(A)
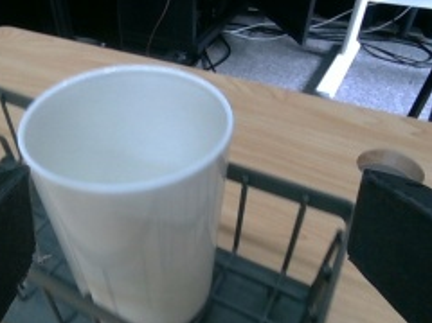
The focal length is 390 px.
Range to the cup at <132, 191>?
4.1 inches.
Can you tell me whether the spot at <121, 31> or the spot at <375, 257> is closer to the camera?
The spot at <375, 257>.
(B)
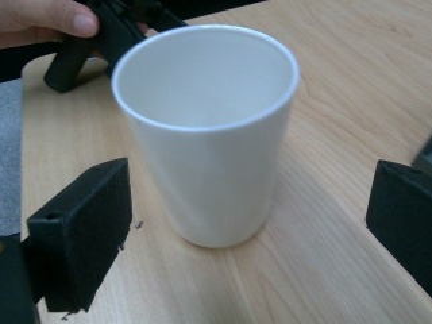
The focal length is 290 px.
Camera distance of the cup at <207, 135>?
3.8 inches.
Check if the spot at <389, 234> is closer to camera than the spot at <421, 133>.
Yes.
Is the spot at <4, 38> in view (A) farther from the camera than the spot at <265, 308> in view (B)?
Yes.
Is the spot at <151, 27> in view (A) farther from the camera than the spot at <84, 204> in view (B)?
Yes.
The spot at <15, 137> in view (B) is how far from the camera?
43.7 inches.
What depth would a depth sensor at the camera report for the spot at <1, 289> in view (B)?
2.0 inches.
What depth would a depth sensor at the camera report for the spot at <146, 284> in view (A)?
5.4 inches.
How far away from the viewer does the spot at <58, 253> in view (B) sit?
2.5 inches.
